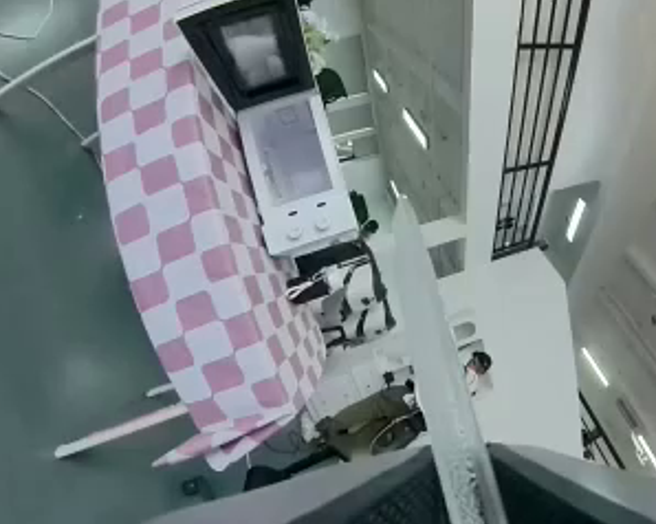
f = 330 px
Question: Is the gap between the camera and the point at (441, 516) smaller than 200 mm?
(A) No
(B) Yes
Answer: (B) Yes

Question: Camera-to-point at (445, 459) range?
(A) 90 mm
(B) 50 mm
(C) 28 mm
Answer: (A) 90 mm

Question: which of the point at (302, 97) and the point at (179, 221) does the camera see from farther away
(A) the point at (179, 221)
(B) the point at (302, 97)
Answer: (B) the point at (302, 97)

